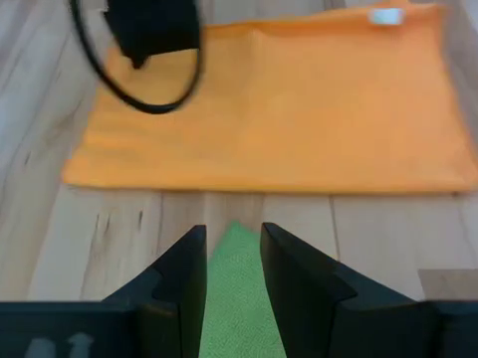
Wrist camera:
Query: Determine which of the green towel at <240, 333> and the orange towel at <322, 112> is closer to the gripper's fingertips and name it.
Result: green towel
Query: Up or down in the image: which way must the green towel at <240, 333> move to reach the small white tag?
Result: up
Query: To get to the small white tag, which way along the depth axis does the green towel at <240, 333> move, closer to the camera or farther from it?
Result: farther
